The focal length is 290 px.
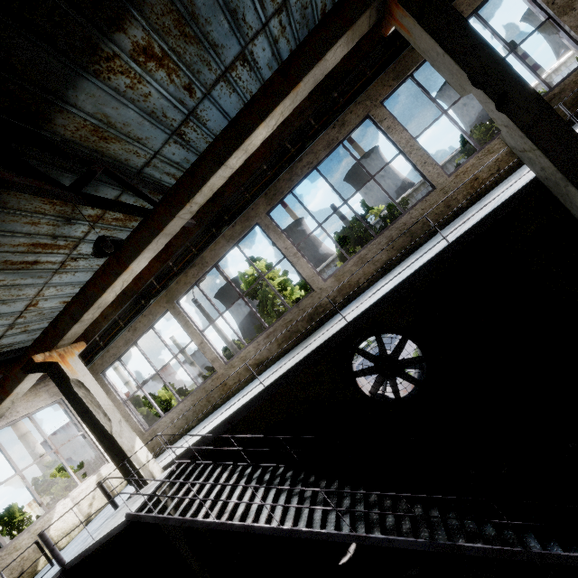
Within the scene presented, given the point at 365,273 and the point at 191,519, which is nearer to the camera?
the point at 191,519

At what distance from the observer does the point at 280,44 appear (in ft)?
20.7

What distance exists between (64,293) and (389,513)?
31.0 feet

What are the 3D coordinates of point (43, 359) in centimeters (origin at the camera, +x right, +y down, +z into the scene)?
(-547, 158, 645)

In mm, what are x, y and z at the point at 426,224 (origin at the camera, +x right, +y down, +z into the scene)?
(3557, -1668, 7465)

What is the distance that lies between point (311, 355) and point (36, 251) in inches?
254

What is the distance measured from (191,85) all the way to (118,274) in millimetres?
4056

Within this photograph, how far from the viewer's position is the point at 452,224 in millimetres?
6914

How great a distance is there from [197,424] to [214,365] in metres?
2.20

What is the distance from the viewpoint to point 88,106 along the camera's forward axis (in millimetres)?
4707

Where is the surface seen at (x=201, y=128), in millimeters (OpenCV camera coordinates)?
(-2036, -3744, 6750)

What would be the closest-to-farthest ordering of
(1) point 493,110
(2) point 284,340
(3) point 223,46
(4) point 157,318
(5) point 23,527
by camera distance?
(1) point 493,110 → (3) point 223,46 → (2) point 284,340 → (4) point 157,318 → (5) point 23,527

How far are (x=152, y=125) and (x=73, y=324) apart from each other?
4.61 m

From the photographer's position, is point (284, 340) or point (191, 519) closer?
point (191, 519)

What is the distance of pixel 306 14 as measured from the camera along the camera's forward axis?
6.13 meters

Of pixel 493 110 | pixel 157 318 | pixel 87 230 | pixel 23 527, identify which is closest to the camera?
pixel 493 110

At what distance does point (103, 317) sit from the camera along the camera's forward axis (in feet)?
32.8

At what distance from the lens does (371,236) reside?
21.2 meters

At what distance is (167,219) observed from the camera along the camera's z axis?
569cm

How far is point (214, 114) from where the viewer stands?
665 centimetres

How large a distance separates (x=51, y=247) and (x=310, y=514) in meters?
9.93

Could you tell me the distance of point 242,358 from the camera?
898 centimetres

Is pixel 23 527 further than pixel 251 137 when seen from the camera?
Yes
